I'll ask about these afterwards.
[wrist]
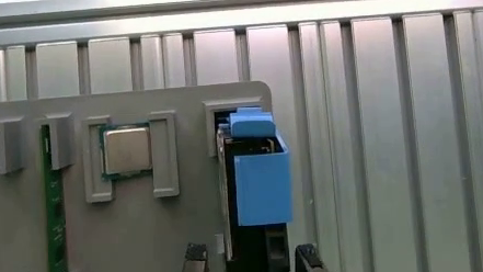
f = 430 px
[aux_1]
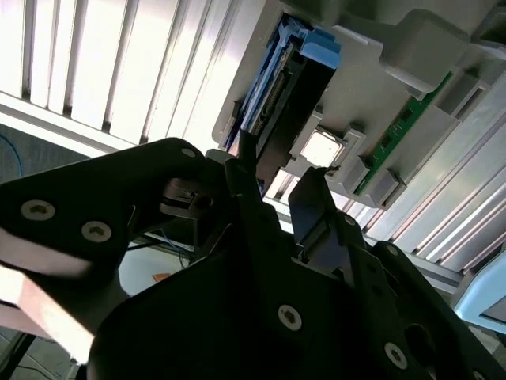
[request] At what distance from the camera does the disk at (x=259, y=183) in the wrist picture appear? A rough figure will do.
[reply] Close to 160 mm.
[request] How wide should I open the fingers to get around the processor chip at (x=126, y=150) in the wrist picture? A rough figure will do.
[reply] Best guess: 32 mm.
